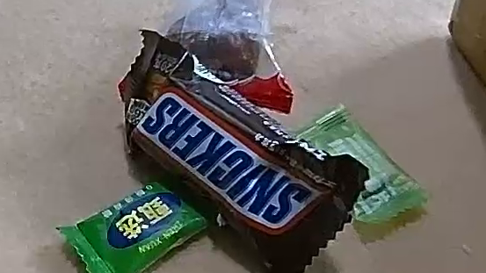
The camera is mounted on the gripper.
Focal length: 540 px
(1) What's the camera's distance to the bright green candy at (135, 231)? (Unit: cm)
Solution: 15.1 centimetres
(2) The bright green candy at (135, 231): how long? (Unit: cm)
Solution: 3.3 centimetres
